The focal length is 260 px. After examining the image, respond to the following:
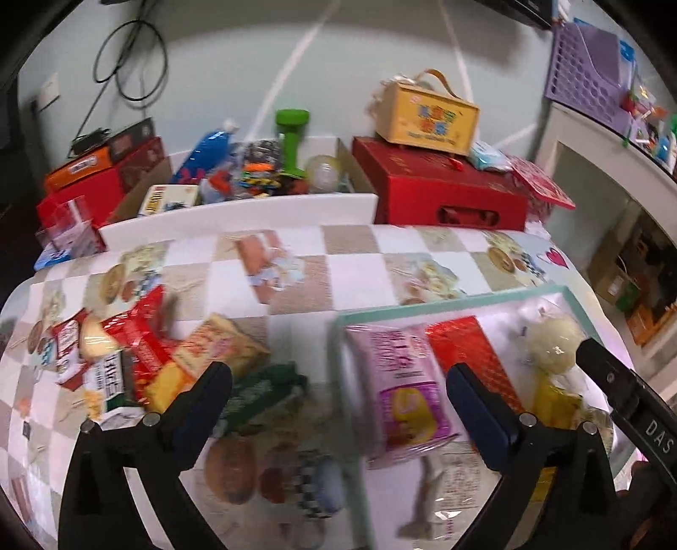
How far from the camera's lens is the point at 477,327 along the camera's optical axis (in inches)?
8.66

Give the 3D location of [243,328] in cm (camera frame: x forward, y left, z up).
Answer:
(21.6, 8.2, -3.3)

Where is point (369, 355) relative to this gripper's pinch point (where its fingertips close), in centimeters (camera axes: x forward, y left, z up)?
(4.3, -2.2, -0.9)

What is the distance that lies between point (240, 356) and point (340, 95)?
54.9 centimetres

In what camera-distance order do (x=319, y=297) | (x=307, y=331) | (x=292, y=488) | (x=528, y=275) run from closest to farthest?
(x=292, y=488), (x=307, y=331), (x=319, y=297), (x=528, y=275)

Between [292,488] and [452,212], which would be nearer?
[292,488]

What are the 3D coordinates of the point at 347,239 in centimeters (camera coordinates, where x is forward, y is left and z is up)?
(29.3, -1.2, 5.9)

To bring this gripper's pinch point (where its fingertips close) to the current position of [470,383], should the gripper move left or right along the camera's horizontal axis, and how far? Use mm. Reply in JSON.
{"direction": "right", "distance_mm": 51}

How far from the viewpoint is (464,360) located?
194 mm

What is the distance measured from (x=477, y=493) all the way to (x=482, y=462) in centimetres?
2.4

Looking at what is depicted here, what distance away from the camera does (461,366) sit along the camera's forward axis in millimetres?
97

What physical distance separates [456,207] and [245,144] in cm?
44.9

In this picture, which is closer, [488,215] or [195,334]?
[195,334]

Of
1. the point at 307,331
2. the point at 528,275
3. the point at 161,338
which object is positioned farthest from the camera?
the point at 528,275

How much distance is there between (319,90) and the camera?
17.05 inches

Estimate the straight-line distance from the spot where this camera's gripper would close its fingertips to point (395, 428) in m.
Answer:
0.060

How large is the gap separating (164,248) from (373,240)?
24.9 cm

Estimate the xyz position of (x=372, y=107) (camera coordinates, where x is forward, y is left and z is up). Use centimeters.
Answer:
(47.4, -7.8, 41.0)

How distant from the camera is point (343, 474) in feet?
0.477

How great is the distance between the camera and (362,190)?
36.9 cm

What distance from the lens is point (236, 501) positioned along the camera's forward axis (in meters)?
0.121

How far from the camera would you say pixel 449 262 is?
288 mm

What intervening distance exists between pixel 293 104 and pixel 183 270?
43.8cm

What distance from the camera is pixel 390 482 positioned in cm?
13.9

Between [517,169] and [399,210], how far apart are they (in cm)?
35.6

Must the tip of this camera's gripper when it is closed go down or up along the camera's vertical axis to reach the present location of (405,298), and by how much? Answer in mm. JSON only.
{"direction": "up", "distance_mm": 28}
